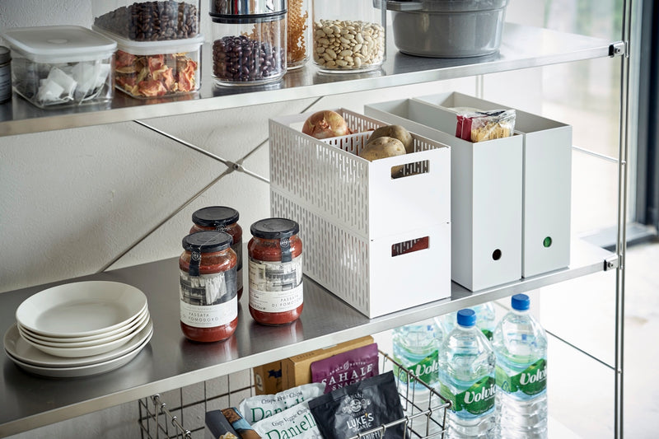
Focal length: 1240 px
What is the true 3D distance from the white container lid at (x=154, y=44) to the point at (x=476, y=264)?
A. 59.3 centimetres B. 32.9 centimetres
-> A
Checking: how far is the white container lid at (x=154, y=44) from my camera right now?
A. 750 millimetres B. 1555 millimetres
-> B
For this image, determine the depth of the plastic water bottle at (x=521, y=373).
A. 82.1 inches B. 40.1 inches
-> A
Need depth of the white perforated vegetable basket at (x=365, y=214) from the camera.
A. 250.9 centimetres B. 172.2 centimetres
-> B
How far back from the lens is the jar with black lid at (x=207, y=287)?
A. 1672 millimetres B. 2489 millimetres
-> A
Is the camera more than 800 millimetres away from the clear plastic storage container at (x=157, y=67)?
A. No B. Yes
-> B
